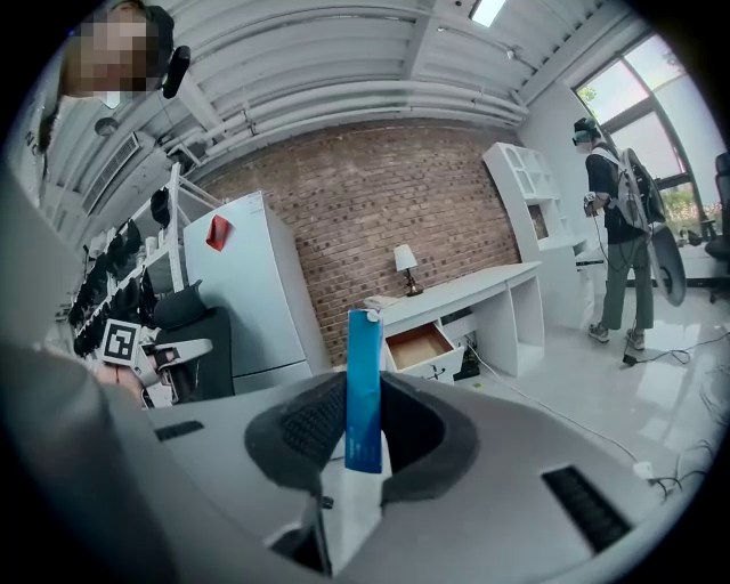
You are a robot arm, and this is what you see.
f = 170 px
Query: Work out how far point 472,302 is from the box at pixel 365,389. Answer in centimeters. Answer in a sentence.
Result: The distance is about 94.1 centimeters.
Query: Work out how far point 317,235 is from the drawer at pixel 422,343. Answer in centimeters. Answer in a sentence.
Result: The distance is about 108.4 centimeters.
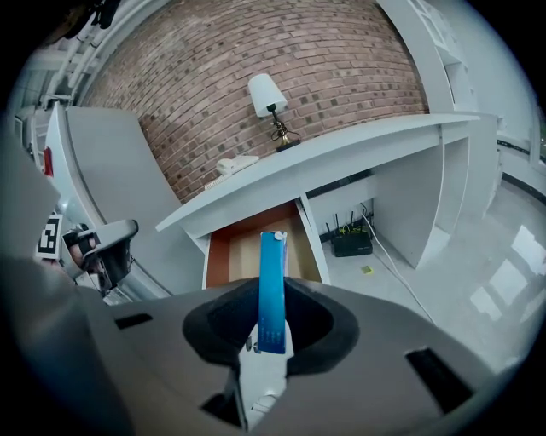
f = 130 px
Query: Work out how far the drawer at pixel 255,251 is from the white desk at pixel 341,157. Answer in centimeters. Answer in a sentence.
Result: The distance is about 34.7 centimeters.
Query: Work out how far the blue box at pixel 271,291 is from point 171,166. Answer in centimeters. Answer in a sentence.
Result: The distance is about 99.9 centimeters.
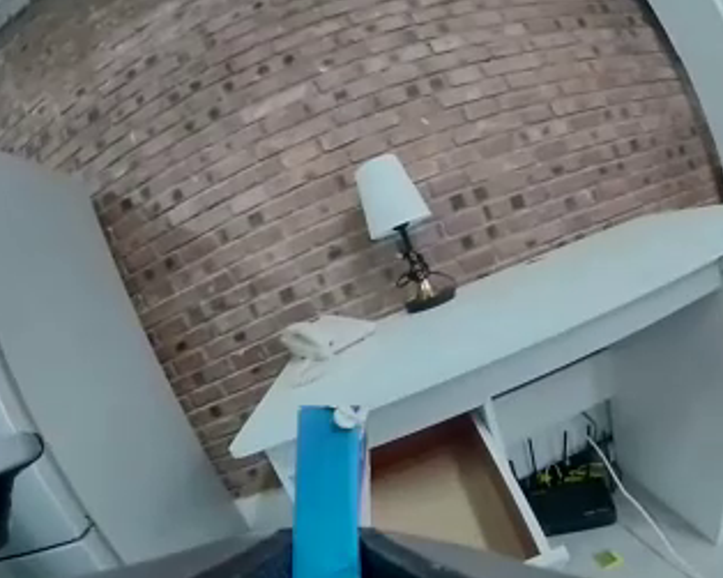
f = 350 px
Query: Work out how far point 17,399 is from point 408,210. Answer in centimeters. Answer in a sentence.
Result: The distance is about 85.1 centimeters.
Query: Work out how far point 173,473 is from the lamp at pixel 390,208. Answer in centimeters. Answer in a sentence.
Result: The distance is about 83.0 centimeters.
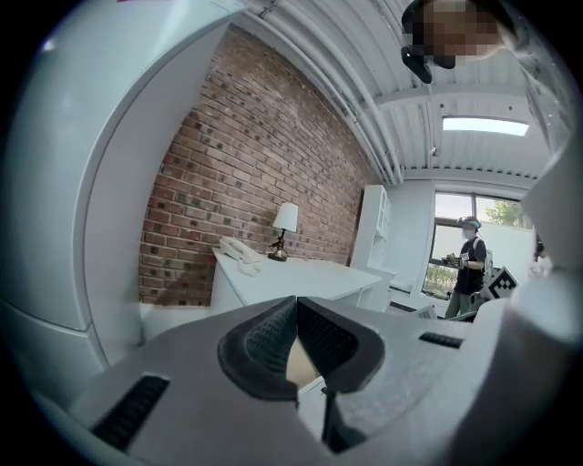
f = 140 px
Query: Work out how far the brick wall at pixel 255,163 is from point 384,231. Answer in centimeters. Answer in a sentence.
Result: The distance is about 218.1 centimeters.
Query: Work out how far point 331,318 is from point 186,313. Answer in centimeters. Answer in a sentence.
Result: The distance is about 93.8 centimeters.
